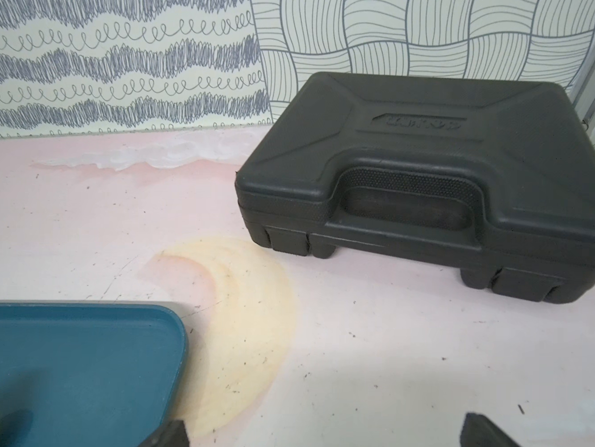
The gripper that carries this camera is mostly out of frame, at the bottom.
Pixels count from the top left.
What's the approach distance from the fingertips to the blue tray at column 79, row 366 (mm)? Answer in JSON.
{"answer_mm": 79}

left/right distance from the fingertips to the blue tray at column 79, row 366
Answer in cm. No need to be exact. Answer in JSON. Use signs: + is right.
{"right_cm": -15}

